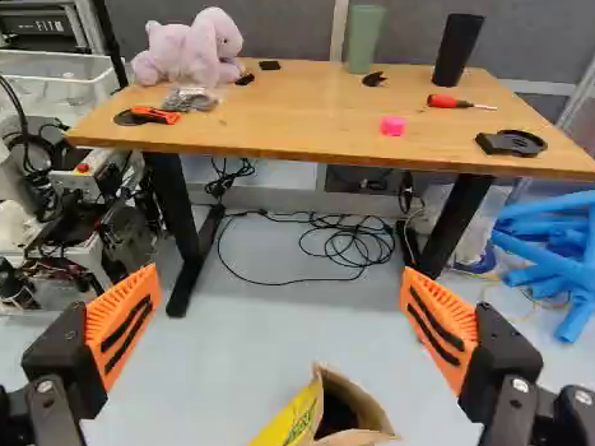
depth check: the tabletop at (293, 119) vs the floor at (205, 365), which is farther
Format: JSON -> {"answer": "floor"}
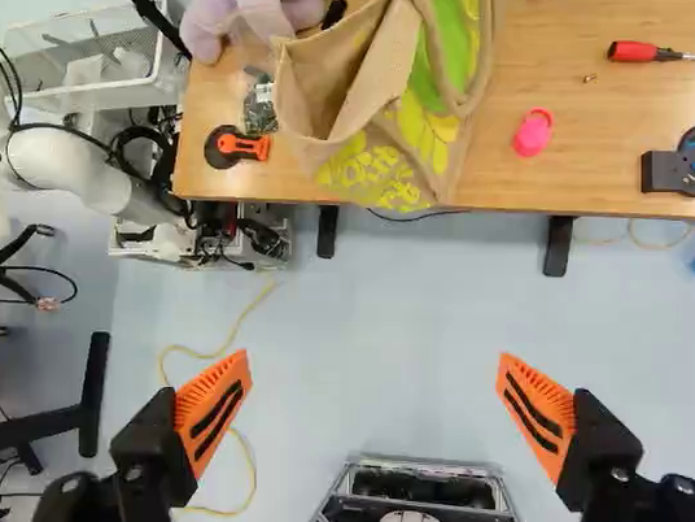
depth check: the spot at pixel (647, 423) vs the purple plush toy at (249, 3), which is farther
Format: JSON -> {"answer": "spot at pixel (647, 423)"}
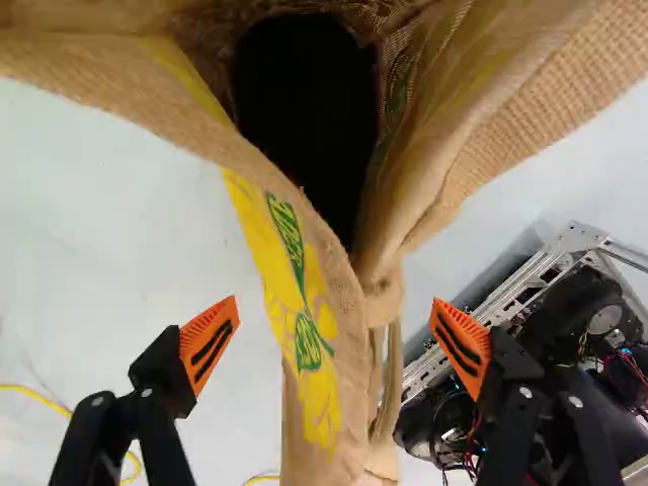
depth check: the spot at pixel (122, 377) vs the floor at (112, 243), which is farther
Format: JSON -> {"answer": "spot at pixel (122, 377)"}
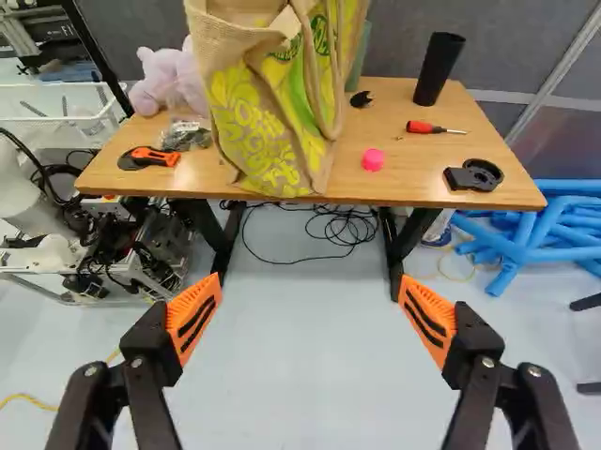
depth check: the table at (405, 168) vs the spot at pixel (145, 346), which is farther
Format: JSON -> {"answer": "table at (405, 168)"}
